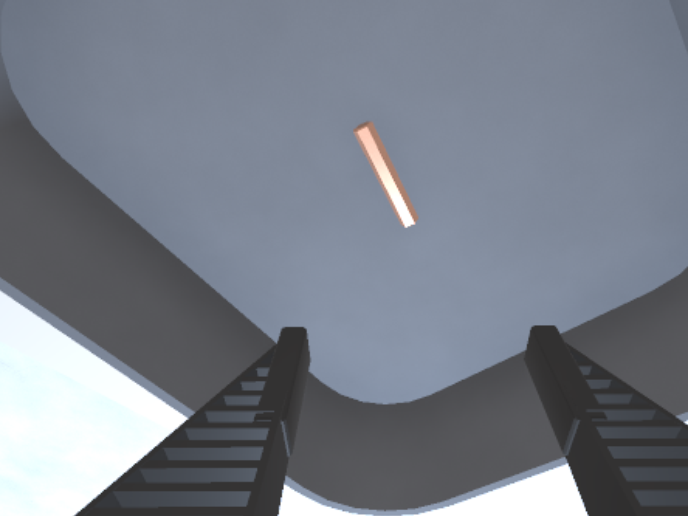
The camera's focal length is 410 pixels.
1. Is the spot at x=147, y=423 more than 400 mm from where the picture was taken? Reply YES or NO.
NO
2. So is the spot at x=333, y=428 further from the camera than 180 mm, would you say? Reply YES or NO.
YES
3. Where along the depth axis is the spot at x=183, y=188, counting from the camera? Roughly is fine.
207 mm
4. Which of the spot at x=389, y=24 and the spot at x=388, y=180 is at the front, depth-wise?
the spot at x=389, y=24
5. What's the depth of the spot at x=527, y=62 in this frame? Roughly is fine.
161 mm
6. Need depth of the spot at x=174, y=93 from the camera. Roughly is fine.
184 mm
